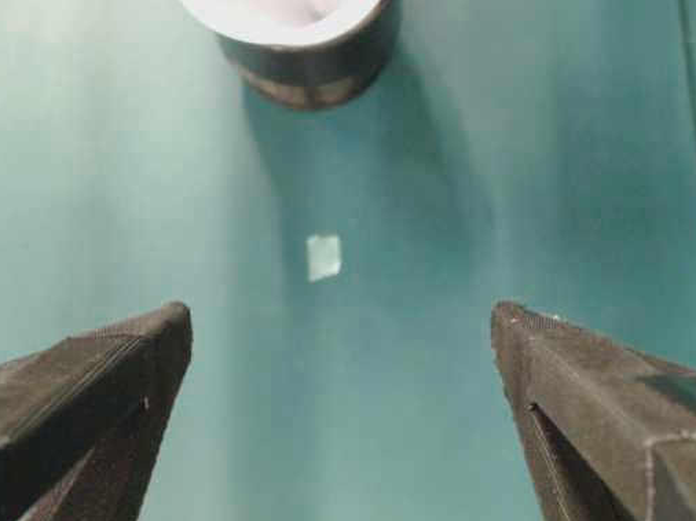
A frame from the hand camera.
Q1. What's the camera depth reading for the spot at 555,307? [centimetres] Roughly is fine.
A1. 33 cm

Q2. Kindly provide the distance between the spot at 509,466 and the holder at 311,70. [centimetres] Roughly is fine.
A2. 16 cm

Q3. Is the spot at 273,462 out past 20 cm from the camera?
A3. yes

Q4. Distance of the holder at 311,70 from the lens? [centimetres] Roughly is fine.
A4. 31 cm

